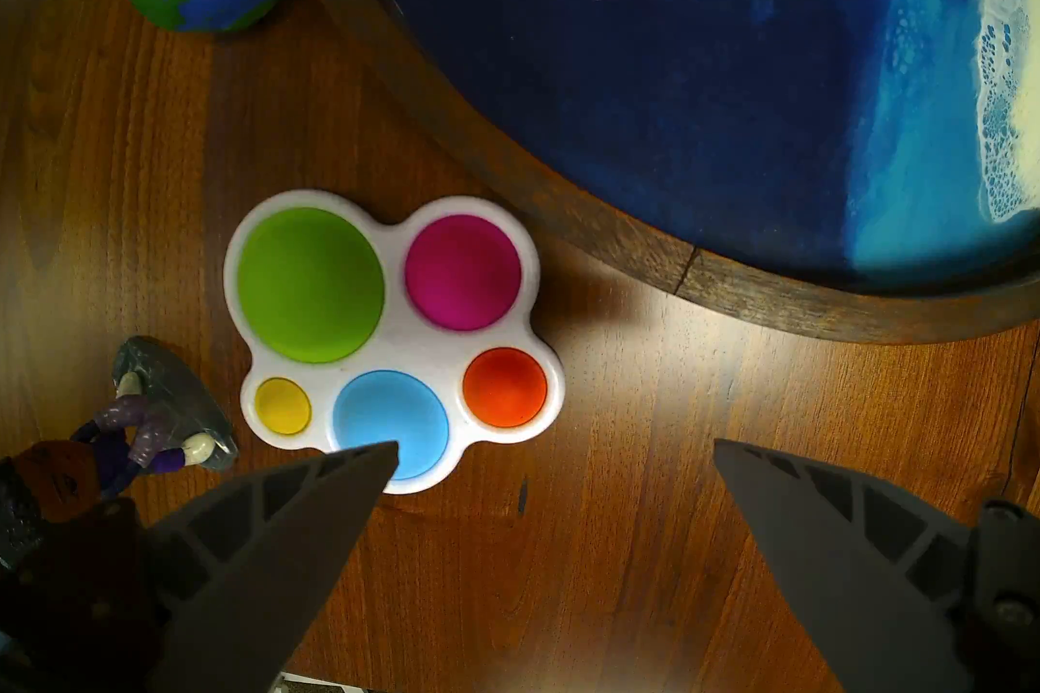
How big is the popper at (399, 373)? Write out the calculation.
True size ≈ 11.1 cm
Opposite edges: (377, 221), (417, 492)
Size in the image = √((417 - 377)² + (492 - 221)²) = 274 px
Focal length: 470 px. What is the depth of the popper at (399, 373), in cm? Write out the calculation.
Distance = focal length × true size / size in the image = 470 × 11.1 / 274 = 19.0 cm
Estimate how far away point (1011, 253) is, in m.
0.166
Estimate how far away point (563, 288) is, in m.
0.182
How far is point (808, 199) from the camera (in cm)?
16.3
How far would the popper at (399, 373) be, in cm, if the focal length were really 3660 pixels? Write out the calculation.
Distance = focal length × true size / size in the image = 3660 × 11.1 / 274 = 148.3 cm
